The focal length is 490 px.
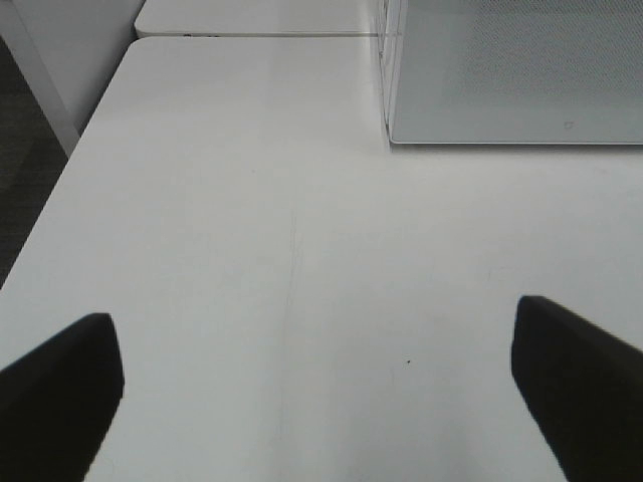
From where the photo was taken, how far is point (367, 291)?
43.1cm

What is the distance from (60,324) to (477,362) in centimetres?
33.9

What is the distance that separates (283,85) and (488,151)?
26.2 cm

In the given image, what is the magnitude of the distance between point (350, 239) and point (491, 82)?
0.657 feet

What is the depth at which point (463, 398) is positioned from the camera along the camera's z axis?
1.215 ft

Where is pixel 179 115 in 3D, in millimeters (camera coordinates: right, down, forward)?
(-167, -123, 592)

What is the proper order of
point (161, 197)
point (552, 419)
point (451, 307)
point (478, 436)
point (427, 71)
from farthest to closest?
point (161, 197)
point (427, 71)
point (451, 307)
point (478, 436)
point (552, 419)

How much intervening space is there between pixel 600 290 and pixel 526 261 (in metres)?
0.062

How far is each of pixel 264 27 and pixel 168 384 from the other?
525 millimetres

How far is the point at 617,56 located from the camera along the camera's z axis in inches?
17.84

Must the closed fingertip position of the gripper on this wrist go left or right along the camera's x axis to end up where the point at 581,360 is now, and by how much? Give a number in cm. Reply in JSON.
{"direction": "right", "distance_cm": 5.0}

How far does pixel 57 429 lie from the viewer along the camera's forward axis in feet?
0.310

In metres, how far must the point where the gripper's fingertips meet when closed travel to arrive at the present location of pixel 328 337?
0.289

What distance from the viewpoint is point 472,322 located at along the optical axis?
1.346ft

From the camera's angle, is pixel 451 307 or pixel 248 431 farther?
pixel 451 307

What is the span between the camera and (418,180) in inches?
20.34

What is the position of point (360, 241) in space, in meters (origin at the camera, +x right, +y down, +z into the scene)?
(0.038, 0.021, 0.467)

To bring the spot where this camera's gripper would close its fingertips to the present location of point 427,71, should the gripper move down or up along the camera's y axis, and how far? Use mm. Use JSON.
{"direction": "up", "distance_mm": 169}

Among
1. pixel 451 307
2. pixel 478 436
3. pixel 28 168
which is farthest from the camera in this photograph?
pixel 28 168

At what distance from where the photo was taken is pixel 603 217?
47.9cm

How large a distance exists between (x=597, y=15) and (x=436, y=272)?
0.257 metres

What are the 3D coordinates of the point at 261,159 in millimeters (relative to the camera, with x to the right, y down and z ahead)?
(-63, -66, 541)

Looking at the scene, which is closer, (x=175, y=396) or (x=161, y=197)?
(x=175, y=396)

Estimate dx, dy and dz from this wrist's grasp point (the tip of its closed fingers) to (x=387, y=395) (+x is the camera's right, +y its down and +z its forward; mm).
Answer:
(51, 100, 251)

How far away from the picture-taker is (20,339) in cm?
40.7

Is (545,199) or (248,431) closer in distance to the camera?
(248,431)

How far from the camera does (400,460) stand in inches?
13.49
